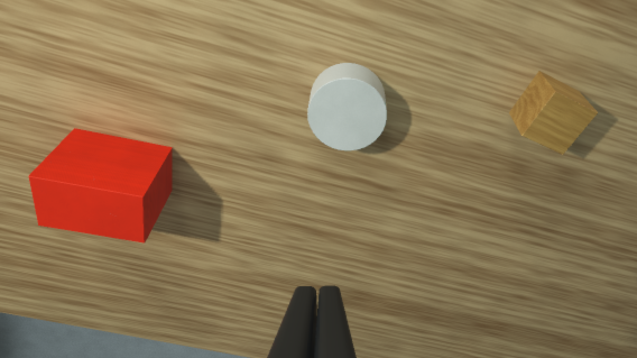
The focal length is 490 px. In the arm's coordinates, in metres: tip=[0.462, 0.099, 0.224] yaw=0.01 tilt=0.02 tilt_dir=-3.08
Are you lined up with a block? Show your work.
Block: pixel (552, 112)
Where the gripper would land: (340, 18)
Error right in the image ≈ 0.147 m
Error up in the image ≈ -0.050 m
Image right, in the arm's axes = (cos(yaw), sin(yaw)) = (cos(0.01), sin(0.01)) = (1.000, 0.010)
Image up, in the arm's axes = (-sin(yaw), cos(yaw)) = (-0.010, 1.000)
Move = error right · image right + error up · image up = 0.147 · (1.000, 0.010) + (-0.050) · (-0.010, 1.000) = (0.147, -0.049) m
Goal = tip + move = (0.462, 0.099) + (0.147, -0.049) = (0.609, 0.050) m
Length of the move = √(0.147² + (-0.049)²) = 0.155 m
Lined up (within 0.02 m)? 0.155 ≥ 0.02, so no
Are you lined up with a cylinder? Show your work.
Cylinder: pixel (347, 107)
Where the gripper would land: (340, 18)
Error right in the image ≈ 0.004 m
Error up in the image ≈ -0.052 m
Image right, in the arm's axes = (cos(yaw), sin(yaw)) = (cos(0.01), sin(0.01)) = (1.000, 0.010)
Image up, in the arm's axes = (-sin(yaw), cos(yaw)) = (-0.010, 1.000)
Move = error right · image right + error up · image up = 0.004 · (1.000, 0.010) + (-0.052) · (-0.010, 1.000) = (0.005, -0.052) m
Goal = tip + move = (0.462, 0.099) + (0.005, -0.052) = (0.467, 0.047) m
Length of the move = √(0.005² + (-0.052)²) = 0.052 m
Lined up (within 0.02 m)? 0.052 ≥ 0.02, so no
